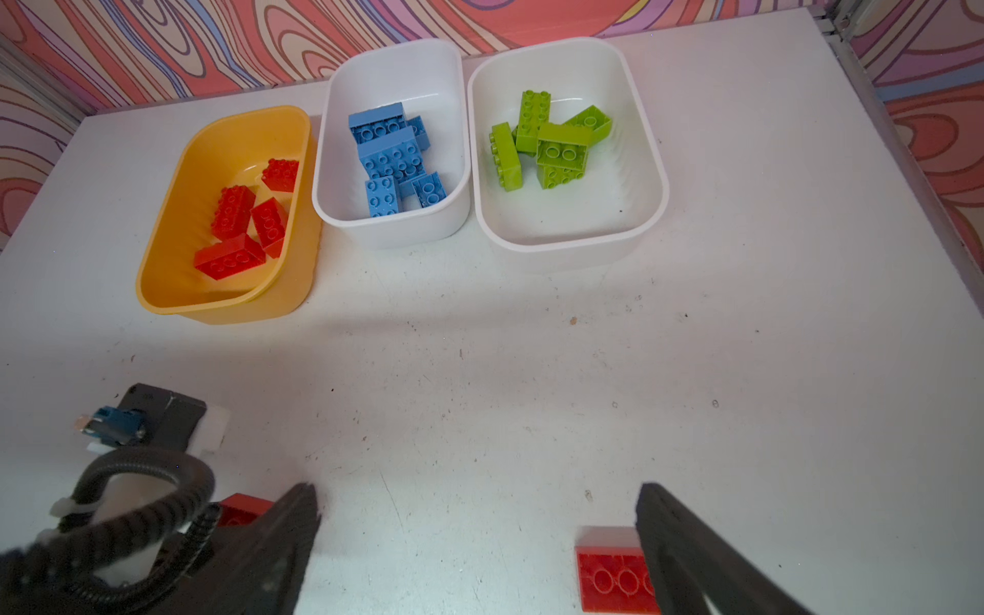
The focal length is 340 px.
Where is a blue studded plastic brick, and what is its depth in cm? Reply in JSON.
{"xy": [381, 188], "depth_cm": 36.8}
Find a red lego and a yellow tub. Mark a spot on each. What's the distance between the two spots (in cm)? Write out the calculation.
Red lego: pixel (237, 254), depth ~ 38.7 cm
Yellow tub: pixel (227, 155), depth ~ 44.9 cm
Difference across the image ~ 14.2 cm
Depth difference = 44.9 - 38.7 = 6.2 cm
Straight-line distance = sqrt(difference across the image**2 + depth difference**2) = sqrt(14.2**2 + 6.2**2) = 15.5 cm
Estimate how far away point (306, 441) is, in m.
0.321
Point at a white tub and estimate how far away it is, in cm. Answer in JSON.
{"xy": [579, 225], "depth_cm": 35.8}
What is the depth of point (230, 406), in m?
0.348
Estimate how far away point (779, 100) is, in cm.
37.8
